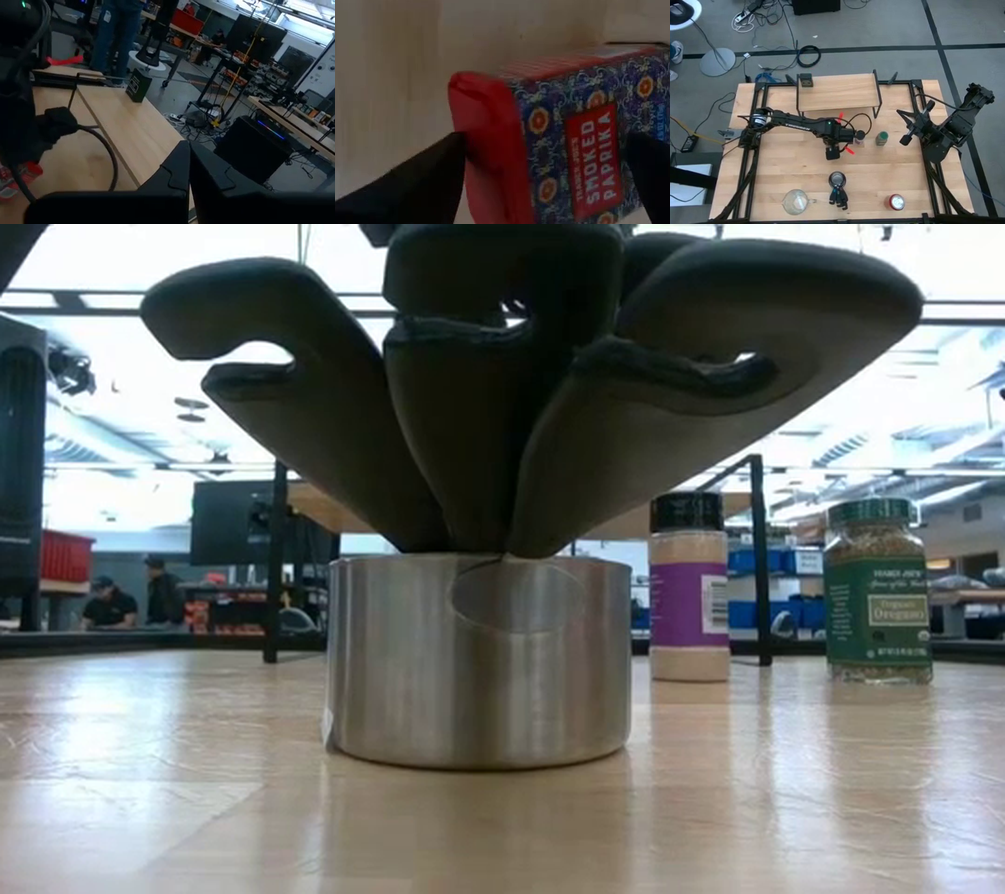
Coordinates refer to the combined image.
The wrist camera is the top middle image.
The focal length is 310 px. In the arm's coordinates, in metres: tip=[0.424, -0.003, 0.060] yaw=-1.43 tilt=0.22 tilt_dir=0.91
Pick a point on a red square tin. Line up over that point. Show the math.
Red square tin: pixel (585, 157)
Where the gripper would land: (549, 145)
Gap right in the picture: about 0.012 m
Gap up in the picture: about -0.001 m
Picture right, in the arm's axes = (cos(yaw), sin(yaw)) = (cos(-1.43), sin(-1.43)) = (0.140, -0.990)
Picture up, in the arm's axes = (-sin(yaw), cos(yaw)) = (0.990, 0.140)
Move = gap right * picture right + gap up * picture up = 0.012 * (0.140, -0.990) + (-0.001) * (0.990, 0.140) = (0.001, -0.012) m
Target = tip + move = (0.424, -0.003) + (0.001, -0.012) = (0.425, -0.015) m
Distance to move = sqrt(0.001^2 + (-0.012)^2) = 0.012 m
Lined up to begin with (within 0.02 m)? 0.012 < 0.02, so yes
